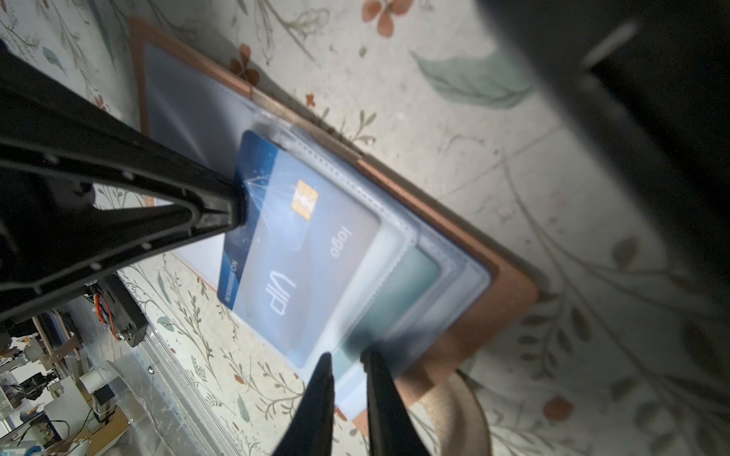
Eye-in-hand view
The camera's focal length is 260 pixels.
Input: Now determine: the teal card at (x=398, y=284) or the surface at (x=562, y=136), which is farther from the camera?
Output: teal card at (x=398, y=284)
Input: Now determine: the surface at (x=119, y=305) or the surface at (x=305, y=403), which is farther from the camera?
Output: surface at (x=119, y=305)
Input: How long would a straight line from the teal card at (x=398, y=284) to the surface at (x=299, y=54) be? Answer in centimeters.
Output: 7.3
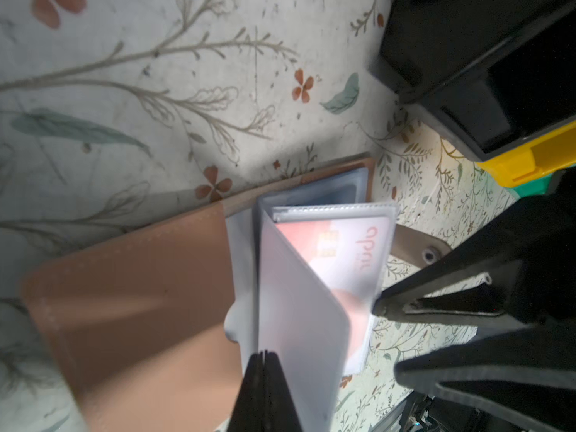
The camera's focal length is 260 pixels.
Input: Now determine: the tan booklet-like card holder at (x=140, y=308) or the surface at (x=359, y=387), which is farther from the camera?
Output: surface at (x=359, y=387)
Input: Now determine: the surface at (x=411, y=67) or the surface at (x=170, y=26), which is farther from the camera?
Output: surface at (x=411, y=67)
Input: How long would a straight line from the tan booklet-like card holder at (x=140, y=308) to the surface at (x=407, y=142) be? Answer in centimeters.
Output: 17.9
